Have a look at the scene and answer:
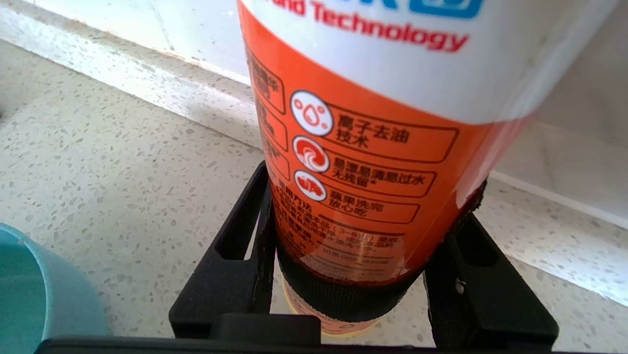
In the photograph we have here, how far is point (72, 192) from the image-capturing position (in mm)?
207

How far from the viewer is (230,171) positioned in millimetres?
216

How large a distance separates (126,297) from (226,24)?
156 mm

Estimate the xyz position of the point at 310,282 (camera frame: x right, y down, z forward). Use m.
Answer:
(-0.001, 0.026, 0.082)

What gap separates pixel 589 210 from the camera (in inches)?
5.81

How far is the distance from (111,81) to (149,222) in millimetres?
131

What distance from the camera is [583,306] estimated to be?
6.73 inches

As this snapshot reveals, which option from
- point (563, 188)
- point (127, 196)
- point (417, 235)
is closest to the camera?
point (417, 235)

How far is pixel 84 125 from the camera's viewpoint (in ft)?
0.777

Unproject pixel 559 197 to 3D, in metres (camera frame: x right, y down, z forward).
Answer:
(0.116, 0.008, 0.150)

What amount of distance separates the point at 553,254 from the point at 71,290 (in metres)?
0.231

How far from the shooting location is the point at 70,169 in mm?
216

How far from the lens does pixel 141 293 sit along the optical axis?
17.4 cm

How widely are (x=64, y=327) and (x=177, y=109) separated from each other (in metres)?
0.157

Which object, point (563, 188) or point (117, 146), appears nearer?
point (563, 188)

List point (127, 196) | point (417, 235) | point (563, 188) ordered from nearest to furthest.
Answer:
point (417, 235) → point (563, 188) → point (127, 196)

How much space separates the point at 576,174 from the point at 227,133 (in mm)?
198

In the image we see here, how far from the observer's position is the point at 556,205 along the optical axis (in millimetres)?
153

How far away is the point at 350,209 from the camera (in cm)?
5.7

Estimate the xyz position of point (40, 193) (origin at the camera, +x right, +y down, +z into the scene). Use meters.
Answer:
(-0.178, 0.009, 0.207)

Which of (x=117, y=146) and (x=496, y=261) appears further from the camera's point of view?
(x=117, y=146)

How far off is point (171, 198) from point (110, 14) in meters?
0.128

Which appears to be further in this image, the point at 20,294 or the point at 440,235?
the point at 20,294
